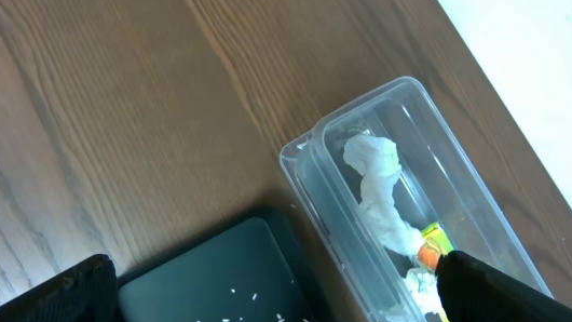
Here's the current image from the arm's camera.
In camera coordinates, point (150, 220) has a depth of 34.4 cm.
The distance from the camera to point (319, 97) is 43.2 cm.
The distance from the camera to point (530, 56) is 46.3 cm.
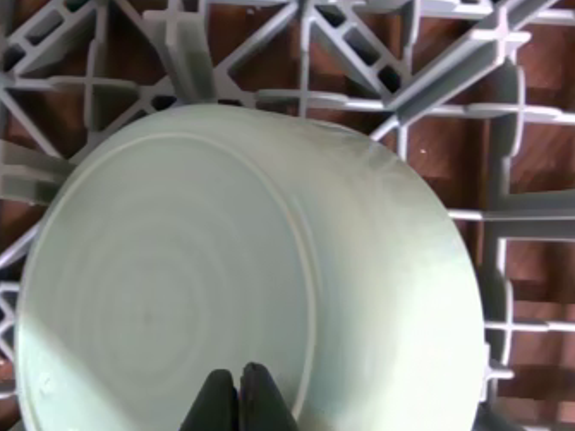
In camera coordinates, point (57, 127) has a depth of 20.1 cm.
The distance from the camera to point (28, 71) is 19.6 cm.
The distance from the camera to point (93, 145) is 19.6 cm.
